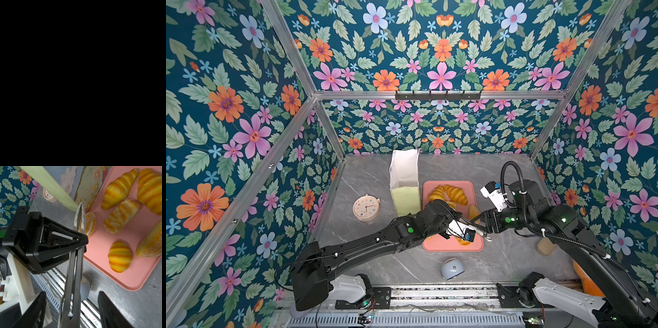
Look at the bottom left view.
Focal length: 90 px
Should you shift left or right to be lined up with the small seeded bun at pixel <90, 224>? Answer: Right, that's it.
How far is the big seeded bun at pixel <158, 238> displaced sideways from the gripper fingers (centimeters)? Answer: It comes to 21.1 cm right.
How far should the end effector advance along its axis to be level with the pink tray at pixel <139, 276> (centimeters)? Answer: Estimated 14.1 cm.
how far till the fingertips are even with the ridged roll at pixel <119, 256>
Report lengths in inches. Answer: 6.3 in in the pointing direction.
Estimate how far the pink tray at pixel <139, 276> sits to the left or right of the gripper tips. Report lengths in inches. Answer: Just about 8.2 in right.
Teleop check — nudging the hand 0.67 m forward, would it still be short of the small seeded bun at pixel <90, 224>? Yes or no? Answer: No.
